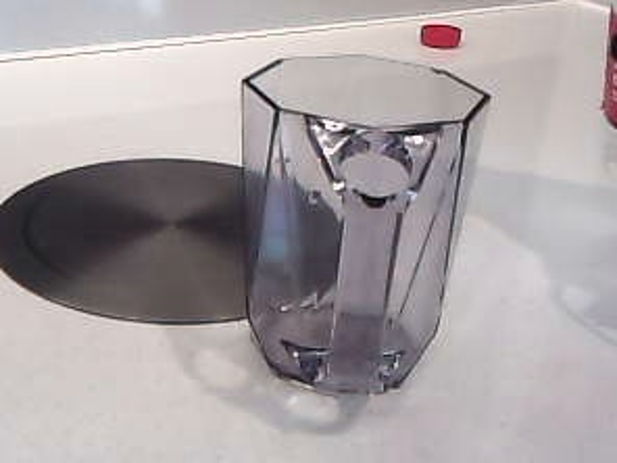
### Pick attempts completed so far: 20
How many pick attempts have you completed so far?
20 pick attempts.

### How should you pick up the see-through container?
Gently, by its handle, keeping it upright.

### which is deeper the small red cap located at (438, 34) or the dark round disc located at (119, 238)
The small red cap

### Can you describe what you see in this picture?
A clear, faceted container with a handle stands on a pale surface, with a dark round disc behind it and a small red object farther back.

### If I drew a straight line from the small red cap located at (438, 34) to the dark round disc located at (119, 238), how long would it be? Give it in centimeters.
44.0 cm

